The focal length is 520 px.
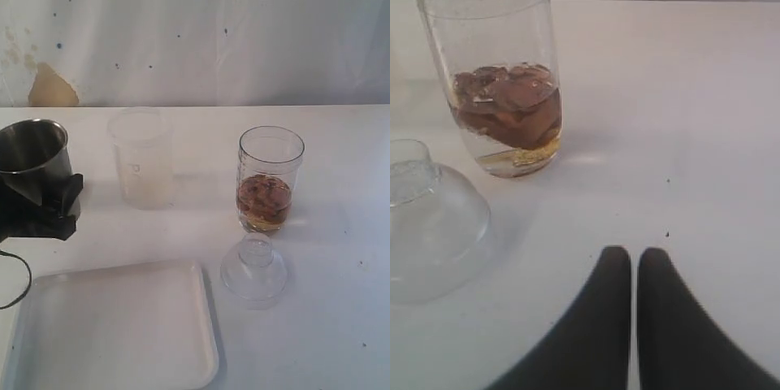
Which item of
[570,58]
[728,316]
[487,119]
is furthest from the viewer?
[570,58]

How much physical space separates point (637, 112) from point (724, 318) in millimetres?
233

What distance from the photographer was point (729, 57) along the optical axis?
546mm

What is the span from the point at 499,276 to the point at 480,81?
12.9 cm

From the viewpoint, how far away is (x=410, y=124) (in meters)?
0.497

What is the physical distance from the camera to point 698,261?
1.093ft

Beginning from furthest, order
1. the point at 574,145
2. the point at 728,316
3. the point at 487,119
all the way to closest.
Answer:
1. the point at 574,145
2. the point at 487,119
3. the point at 728,316

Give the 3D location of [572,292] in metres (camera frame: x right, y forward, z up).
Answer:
(-0.007, 0.324, -0.059)

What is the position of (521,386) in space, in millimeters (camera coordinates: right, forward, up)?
(-8, 70, -24)

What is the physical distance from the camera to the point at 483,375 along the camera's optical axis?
290mm

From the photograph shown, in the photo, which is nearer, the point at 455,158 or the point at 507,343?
the point at 507,343

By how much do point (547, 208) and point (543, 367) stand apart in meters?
0.314

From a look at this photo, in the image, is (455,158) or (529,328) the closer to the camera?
(529,328)

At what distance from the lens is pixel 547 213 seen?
0.382 metres

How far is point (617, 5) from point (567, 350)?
67.2 centimetres

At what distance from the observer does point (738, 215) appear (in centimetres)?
36.1

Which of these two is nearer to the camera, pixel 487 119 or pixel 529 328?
pixel 529 328

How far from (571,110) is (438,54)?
16.0 centimetres

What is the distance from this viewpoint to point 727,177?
39.3 centimetres

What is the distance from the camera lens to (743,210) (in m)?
0.364

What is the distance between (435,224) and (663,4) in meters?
0.488

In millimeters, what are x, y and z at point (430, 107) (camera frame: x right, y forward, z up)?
(-149, 519, 85)

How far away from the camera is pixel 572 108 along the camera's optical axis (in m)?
0.494
